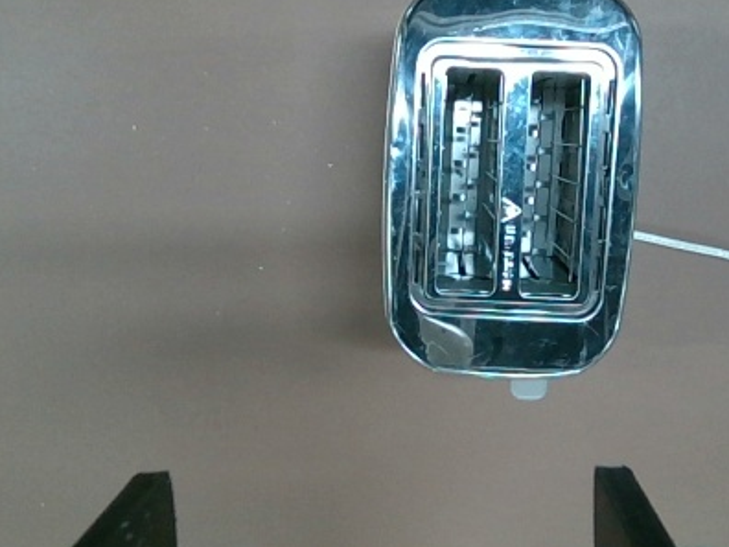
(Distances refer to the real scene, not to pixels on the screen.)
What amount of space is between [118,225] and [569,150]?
0.401 meters

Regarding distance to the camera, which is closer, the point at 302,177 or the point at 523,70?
the point at 523,70

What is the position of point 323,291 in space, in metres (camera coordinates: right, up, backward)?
(-0.035, -0.015, -0.637)

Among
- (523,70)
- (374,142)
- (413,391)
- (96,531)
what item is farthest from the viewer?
(413,391)

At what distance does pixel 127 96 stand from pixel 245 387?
27.5 cm

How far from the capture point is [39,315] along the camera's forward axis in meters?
0.668

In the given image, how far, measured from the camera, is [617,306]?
0.437m

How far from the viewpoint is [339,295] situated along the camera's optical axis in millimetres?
636

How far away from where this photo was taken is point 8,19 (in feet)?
2.042

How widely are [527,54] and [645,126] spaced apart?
223 millimetres

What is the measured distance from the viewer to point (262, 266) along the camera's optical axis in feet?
2.093

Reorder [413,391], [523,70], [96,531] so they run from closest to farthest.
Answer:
[96,531], [523,70], [413,391]

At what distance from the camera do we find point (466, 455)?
0.652 meters

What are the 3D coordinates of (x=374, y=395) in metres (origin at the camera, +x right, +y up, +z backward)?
(0.010, -0.108, -0.650)

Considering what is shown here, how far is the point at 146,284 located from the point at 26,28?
24.1 centimetres

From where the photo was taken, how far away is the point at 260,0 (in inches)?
23.45

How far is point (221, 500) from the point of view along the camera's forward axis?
0.684 metres

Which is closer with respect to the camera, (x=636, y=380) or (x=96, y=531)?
(x=96, y=531)

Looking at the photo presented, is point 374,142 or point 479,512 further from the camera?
point 479,512

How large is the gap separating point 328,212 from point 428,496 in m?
0.274

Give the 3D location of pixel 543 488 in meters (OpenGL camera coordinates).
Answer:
(0.164, -0.196, -0.650)

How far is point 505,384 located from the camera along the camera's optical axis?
0.636 m

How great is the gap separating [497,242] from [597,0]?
15.5 centimetres
